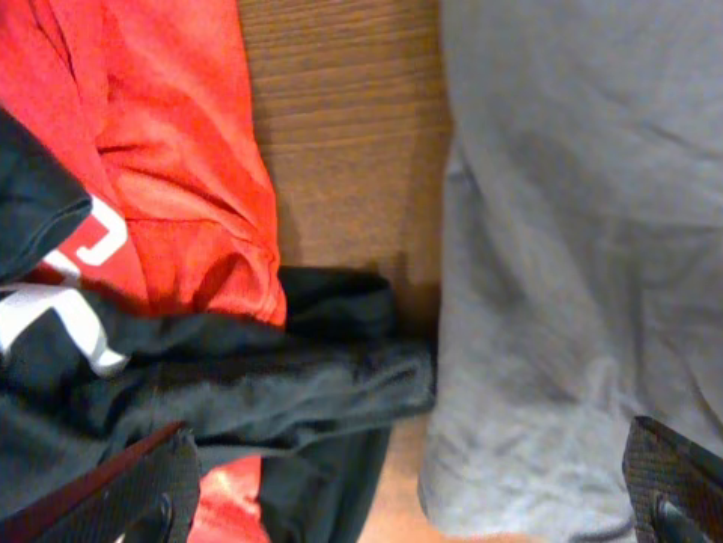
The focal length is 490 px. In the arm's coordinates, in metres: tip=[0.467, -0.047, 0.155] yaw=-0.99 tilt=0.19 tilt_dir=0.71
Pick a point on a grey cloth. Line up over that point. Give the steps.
Grey cloth: pixel (671, 183)
Going straight down, the gripper lands at: (422, 254)
Error right in the image ≈ 0.122 m
Error up in the image ≈ 0.038 m
Image right, in the arm's axes = (cos(yaw), sin(yaw)) = (cos(-0.99), sin(-0.99)) = (0.549, -0.836)
Image up, in the arm's axes = (-sin(yaw), cos(yaw)) = (0.836, 0.549)
Move = error right × image right + error up × image up = 0.122 × (0.549, -0.836) + 0.038 × (0.836, 0.549) = (0.099, -0.081) m
New position = tip + move = (0.467, -0.047) + (0.099, -0.081) = (0.566, -0.128) m
Distance to move = √(0.099² + (-0.081)²) = 0.128 m
Already lined up (within 0.02 m)? 0.128 ≥ 0.02, so no
